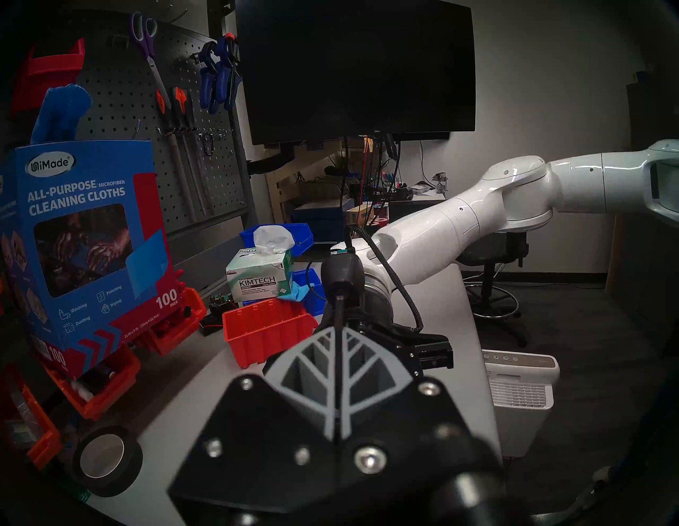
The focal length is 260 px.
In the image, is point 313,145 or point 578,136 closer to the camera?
point 313,145

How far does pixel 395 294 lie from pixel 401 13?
703mm

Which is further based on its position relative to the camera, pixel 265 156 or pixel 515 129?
pixel 515 129

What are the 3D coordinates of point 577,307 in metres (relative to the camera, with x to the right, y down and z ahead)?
(1.937, 0.352, 1.796)

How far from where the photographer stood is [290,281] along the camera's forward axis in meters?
0.52

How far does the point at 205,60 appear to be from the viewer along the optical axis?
21.06 inches

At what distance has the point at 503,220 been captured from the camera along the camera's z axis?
1.303 ft

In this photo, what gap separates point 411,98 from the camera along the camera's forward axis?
60.8 centimetres

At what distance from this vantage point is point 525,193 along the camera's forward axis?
0.38m

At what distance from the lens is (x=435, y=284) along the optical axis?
2.150ft

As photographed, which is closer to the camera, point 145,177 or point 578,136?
point 145,177

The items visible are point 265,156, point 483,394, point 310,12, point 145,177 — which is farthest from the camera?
point 265,156

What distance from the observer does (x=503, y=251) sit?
149.6 centimetres

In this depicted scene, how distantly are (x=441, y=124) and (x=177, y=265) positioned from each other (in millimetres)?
739

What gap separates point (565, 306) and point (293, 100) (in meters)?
2.45

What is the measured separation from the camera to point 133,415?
34.8 cm

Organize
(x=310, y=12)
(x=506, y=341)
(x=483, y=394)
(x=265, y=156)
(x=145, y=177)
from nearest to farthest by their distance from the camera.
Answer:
1. (x=145, y=177)
2. (x=483, y=394)
3. (x=310, y=12)
4. (x=265, y=156)
5. (x=506, y=341)

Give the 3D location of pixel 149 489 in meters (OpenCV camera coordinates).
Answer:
(-0.233, 0.277, 0.236)

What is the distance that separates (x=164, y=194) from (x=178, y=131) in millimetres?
145

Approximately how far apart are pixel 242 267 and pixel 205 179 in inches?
12.08

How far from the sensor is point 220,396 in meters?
0.39

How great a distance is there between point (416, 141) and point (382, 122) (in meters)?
1.78

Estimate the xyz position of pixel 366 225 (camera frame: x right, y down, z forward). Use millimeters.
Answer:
(112, -155, 1027)
